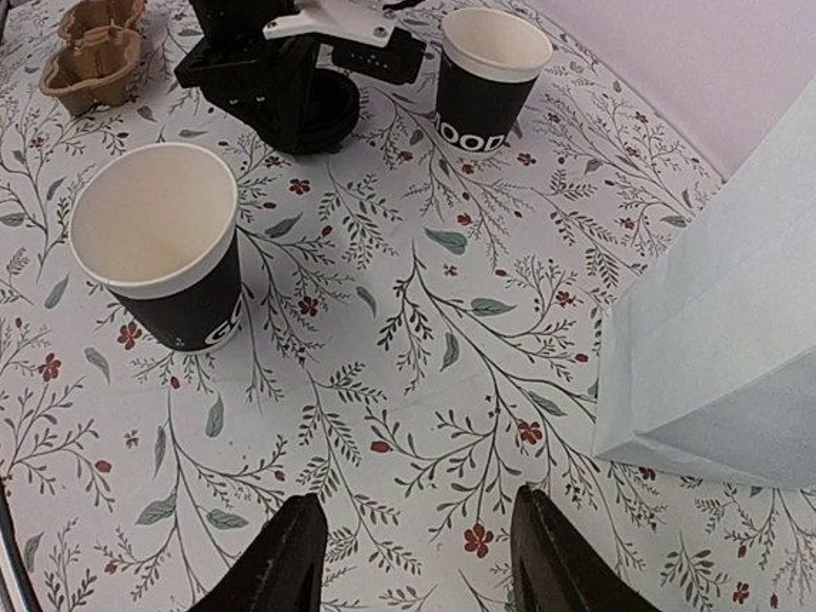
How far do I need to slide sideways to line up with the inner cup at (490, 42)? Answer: Right 6.6 cm.
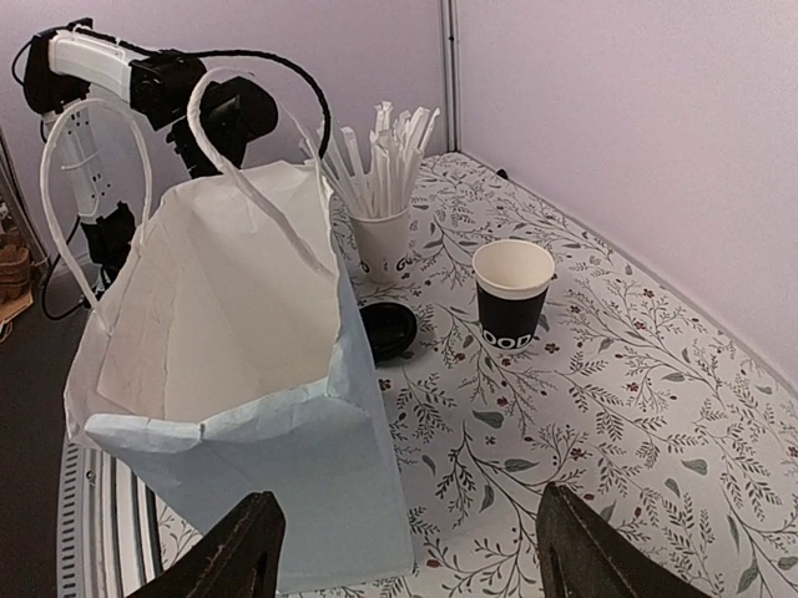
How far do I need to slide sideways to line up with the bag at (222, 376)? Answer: Left 14.3 cm.
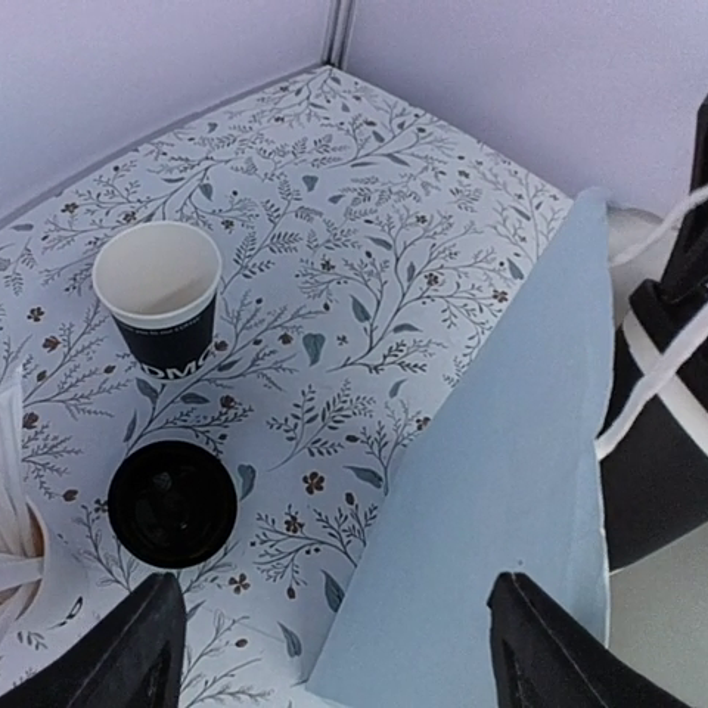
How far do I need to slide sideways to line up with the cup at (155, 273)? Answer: Left 13.6 cm.
